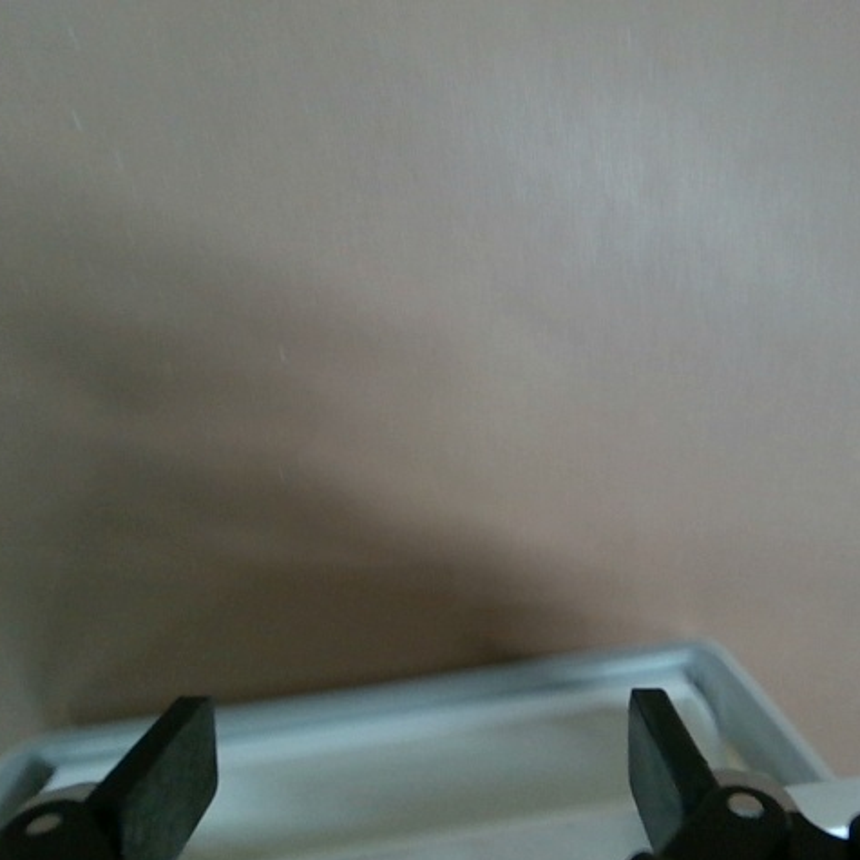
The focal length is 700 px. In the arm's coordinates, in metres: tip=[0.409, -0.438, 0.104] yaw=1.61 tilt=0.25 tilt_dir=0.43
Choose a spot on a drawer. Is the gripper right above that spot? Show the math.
Drawer: pixel (431, 699)
Spot straight below the gripper: (414, 514)
Gap right in the image ~ 0.003 m
Gap up in the image ~ -0.074 m
Image right, in the arm's axes = (cos(yaw), sin(yaw)) = (cos(1.61), sin(1.61)) = (-0.039, 0.999)
Image up, in the arm's axes = (-sin(yaw), cos(yaw)) = (-0.999, -0.039)
Move = gap right * image right + gap up * image up = 0.003 * (-0.039, 0.999) + (-0.074) * (-0.999, -0.039) = (0.074, 0.006) m
Goal = tip + move = (0.409, -0.438) + (0.074, 0.006) = (0.483, -0.432) m
Distance to move = sqrt(0.074**2 + 0.006**2) = 0.074 m
Lined up (within 0.02 m)? 0.074 >= 0.02, so no
